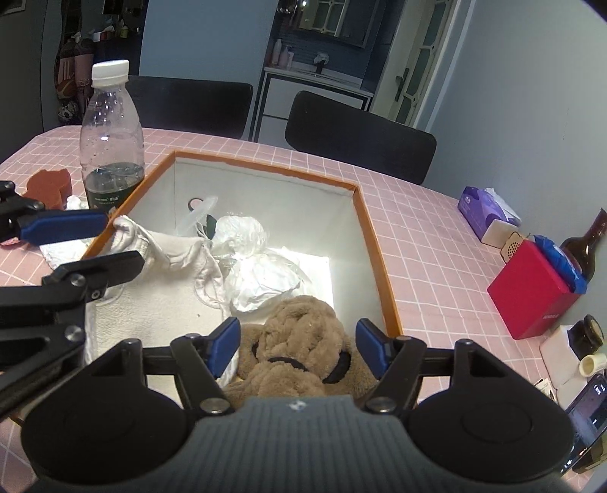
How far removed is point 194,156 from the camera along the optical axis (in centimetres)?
28.8

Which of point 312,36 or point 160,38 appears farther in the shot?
point 312,36

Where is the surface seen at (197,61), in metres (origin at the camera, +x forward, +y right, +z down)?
(1.506, -0.679, -1.315)

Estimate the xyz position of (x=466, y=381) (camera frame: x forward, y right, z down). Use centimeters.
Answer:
(6.0, 4.4, 3.3)

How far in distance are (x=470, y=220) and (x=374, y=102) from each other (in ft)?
4.865

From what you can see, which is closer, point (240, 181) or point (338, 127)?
point (240, 181)

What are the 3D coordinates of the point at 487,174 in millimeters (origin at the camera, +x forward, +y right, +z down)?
(675, 552, -238)

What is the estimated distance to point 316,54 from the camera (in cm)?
193.7

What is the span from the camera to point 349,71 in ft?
6.651

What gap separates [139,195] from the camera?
0.724ft

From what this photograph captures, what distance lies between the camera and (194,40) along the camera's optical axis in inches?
55.11

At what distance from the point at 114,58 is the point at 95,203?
3.208 meters

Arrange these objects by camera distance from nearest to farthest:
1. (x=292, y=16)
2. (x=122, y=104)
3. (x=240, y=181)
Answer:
(x=122, y=104), (x=240, y=181), (x=292, y=16)

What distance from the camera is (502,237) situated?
21.18 inches

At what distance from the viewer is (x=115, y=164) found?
0.193 m

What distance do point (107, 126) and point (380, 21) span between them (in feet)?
8.140

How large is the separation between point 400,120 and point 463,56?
80.4 centimetres

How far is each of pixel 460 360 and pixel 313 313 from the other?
0.140 meters

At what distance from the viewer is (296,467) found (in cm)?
3.8

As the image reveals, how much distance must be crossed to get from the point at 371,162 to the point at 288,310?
62.1 centimetres

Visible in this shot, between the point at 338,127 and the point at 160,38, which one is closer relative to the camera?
the point at 338,127

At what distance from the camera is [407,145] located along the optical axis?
2.284ft

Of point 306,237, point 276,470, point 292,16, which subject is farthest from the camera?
point 292,16
